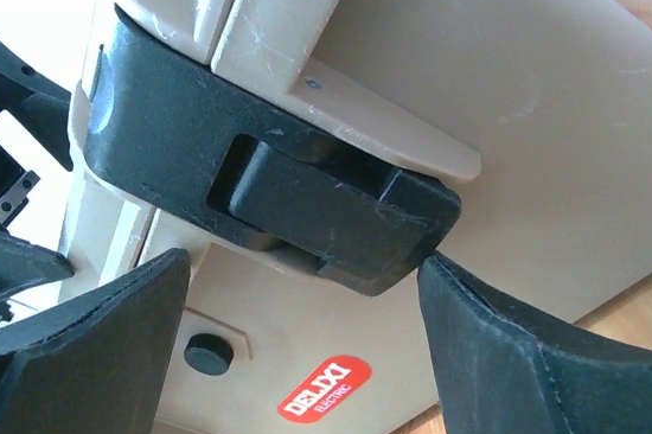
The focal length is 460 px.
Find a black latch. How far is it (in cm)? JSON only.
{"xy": [301, 195], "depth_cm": 11.9}
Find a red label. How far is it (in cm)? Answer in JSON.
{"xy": [325, 388], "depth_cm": 23.5}
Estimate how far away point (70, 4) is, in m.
0.71
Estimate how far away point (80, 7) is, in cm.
70.9
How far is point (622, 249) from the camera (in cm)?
15.9
